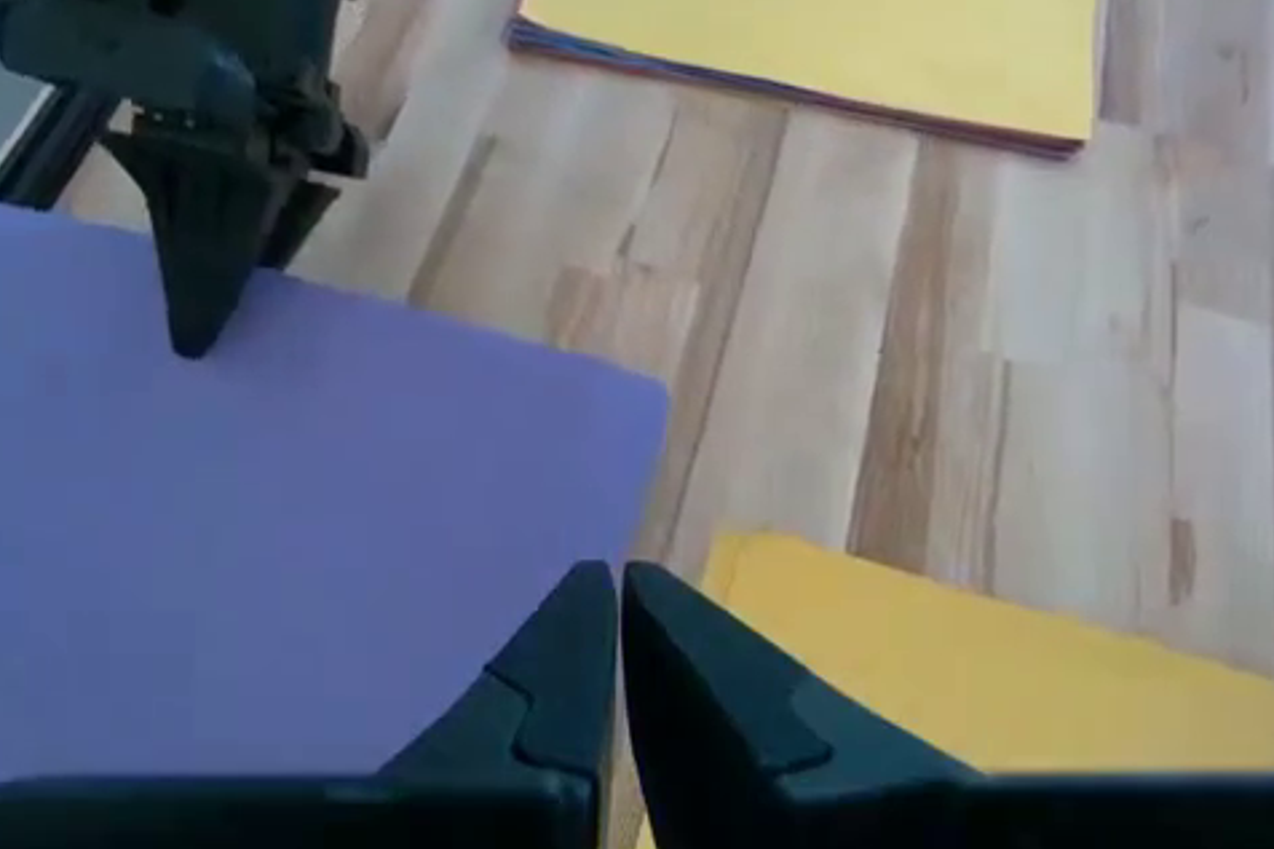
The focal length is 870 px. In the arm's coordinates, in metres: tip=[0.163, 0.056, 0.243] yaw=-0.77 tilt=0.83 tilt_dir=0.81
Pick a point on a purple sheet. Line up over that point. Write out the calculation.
Purple sheet: at (177, 566)
Going straight down, the gripper lands at: (582, 808)
Offset right in the picture ≈ -0.156 m
Offset up in the picture ≈ 0.084 m
Picture right, in the arm's axes = (cos(yaw), sin(yaw)) = (cos(-0.77), sin(-0.77)) = (0.718, -0.696)
Picture up, in the arm's axes = (-sin(yaw), cos(yaw)) = (0.696, 0.718)
Move = offset right × picture right + offset up × picture up = -0.156 × (0.718, -0.696) + 0.084 × (0.696, 0.718) = (-0.054, 0.169) m
Target = tip + move = (0.163, 0.056) + (-0.054, 0.169) = (0.109, 0.225) m
Distance to move = √((-0.054)² + 0.169²) = 0.177 m
Lined up already (within 0.02 m)? 0.177 ≥ 0.02, so no
